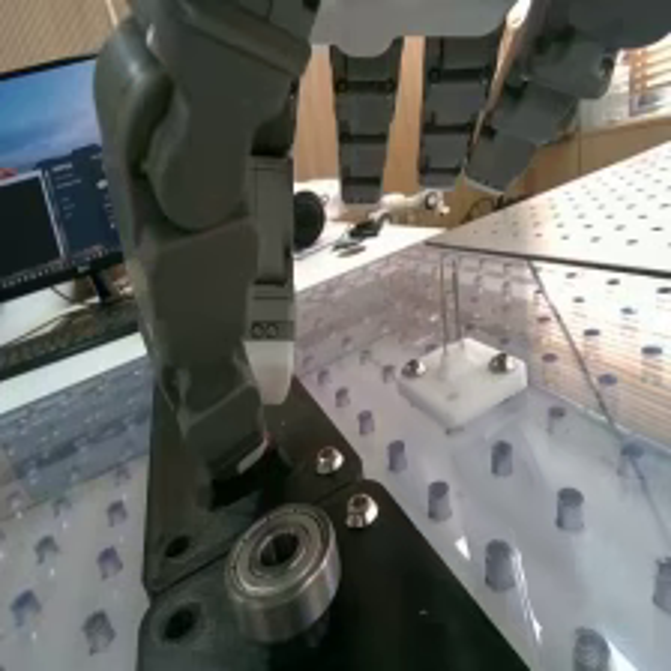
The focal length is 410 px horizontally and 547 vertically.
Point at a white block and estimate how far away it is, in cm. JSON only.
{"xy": [465, 384], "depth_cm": 15.7}
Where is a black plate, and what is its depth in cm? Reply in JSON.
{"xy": [402, 600], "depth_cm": 8.8}
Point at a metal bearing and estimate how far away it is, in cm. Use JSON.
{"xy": [286, 570], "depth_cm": 8.1}
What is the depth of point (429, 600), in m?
0.086
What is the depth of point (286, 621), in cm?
7.8
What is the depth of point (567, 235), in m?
0.311
